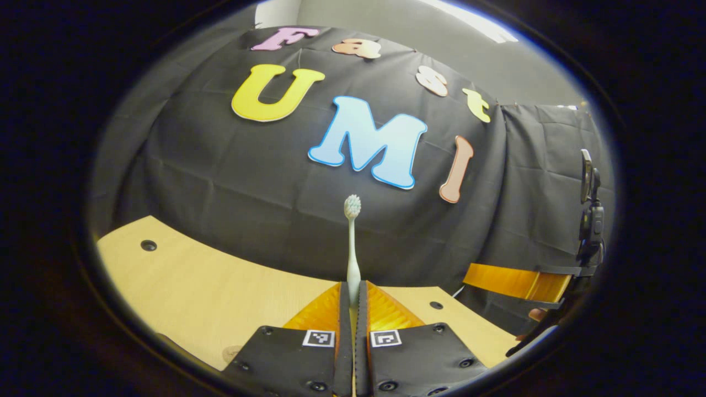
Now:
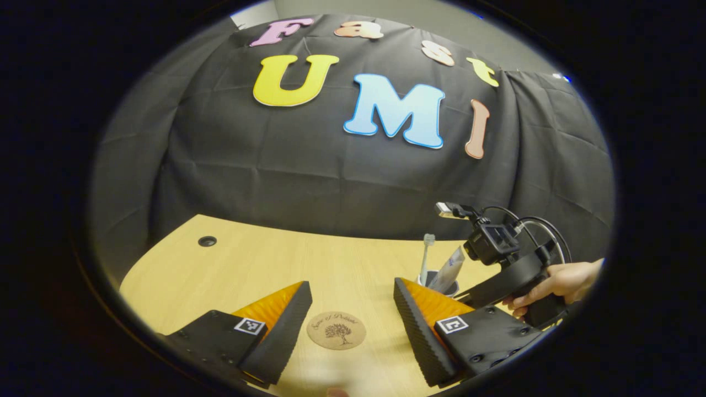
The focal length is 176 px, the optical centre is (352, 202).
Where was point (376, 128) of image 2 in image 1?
[343, 159]
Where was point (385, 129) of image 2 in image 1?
[352, 161]
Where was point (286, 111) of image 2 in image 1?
[256, 126]
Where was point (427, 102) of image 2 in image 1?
[405, 136]
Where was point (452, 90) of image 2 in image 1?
[437, 124]
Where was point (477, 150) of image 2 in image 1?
[453, 194]
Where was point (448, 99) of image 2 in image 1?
[430, 133]
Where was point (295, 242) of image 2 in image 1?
[231, 270]
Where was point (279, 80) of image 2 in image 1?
[259, 91]
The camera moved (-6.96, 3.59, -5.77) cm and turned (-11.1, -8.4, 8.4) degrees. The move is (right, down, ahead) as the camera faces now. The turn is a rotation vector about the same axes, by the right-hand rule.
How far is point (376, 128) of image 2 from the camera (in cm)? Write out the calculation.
Match in image 1: (343, 159)
Lens distortion: too large to triangulate
Depth ≈ 60.8 cm
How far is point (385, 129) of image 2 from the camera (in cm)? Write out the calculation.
Match in image 1: (352, 161)
Lens distortion: too large to triangulate
Depth ≈ 60.7 cm
